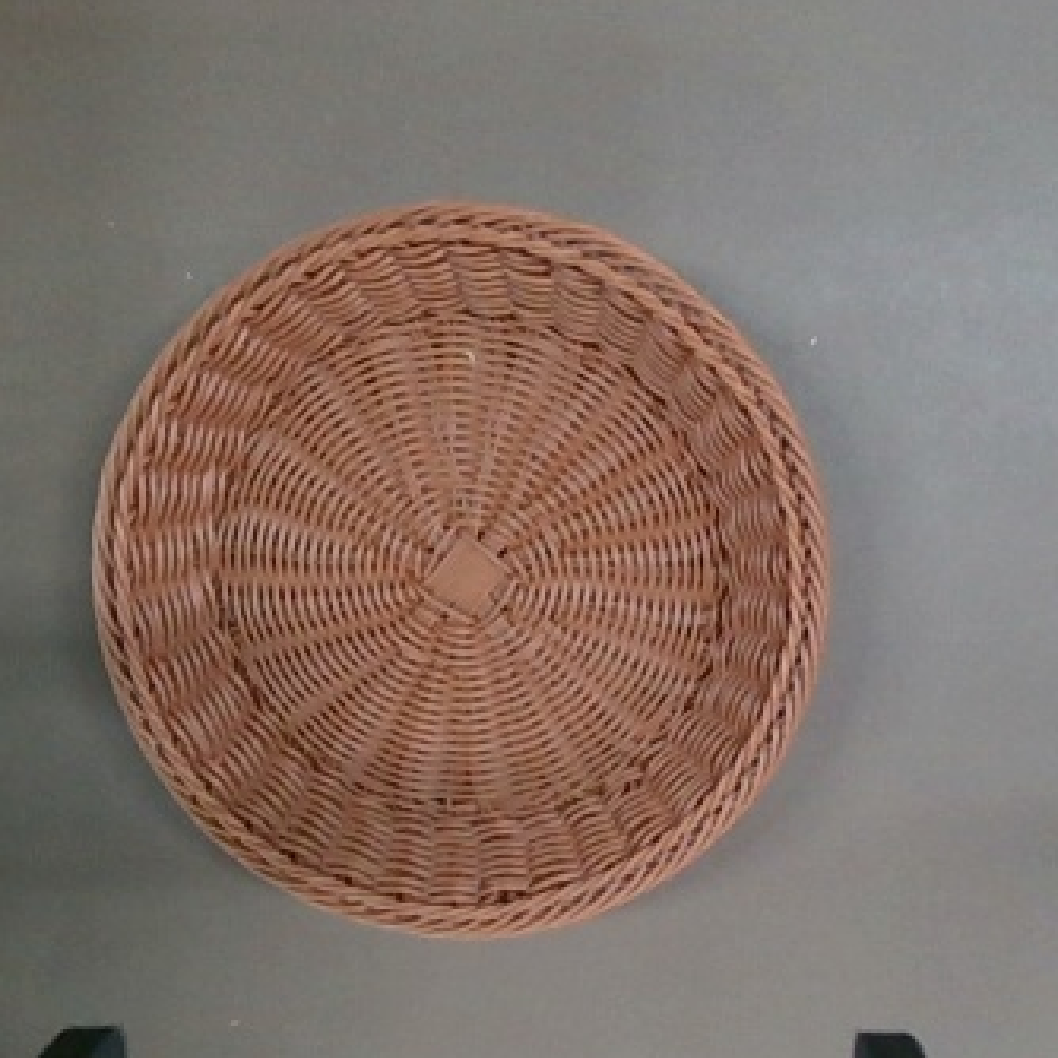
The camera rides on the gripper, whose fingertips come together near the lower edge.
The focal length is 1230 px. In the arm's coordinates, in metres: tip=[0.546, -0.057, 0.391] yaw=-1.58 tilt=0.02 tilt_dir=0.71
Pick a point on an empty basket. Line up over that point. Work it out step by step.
Empty basket: at (460, 565)
Where the gripper would land: (570, 646)
Gap right in the image ~ -0.046 m
Gap up in the image ~ 0.037 m
Image right, in the arm's axes = (cos(yaw), sin(yaw)) = (cos(-1.58), sin(-1.58)) = (-0.009, -1.000)
Image up, in the arm's axes = (-sin(yaw), cos(yaw)) = (1.000, -0.009)
Move = gap right * image right + gap up * image up = -0.046 * (-0.009, -1.000) + 0.037 * (1.000, -0.009) = (0.037, 0.046) m
New position = tip + move = (0.546, -0.057) + (0.037, 0.046) = (0.583, -0.011) m
Distance to move = sqrt(0.037**2 + 0.046**2) = 0.059 m
Lined up to begin with (within 0.02 m)? 0.059 >= 0.02, so no
